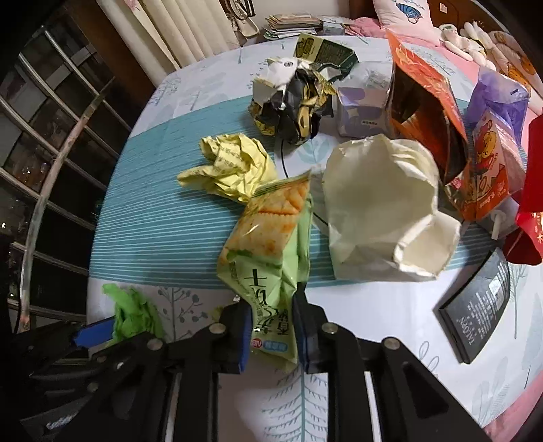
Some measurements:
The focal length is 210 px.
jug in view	No
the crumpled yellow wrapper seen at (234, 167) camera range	144 millimeters
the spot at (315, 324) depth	78 millimeters
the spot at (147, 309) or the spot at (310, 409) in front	The spot at (310, 409)
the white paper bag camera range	85 millimeters
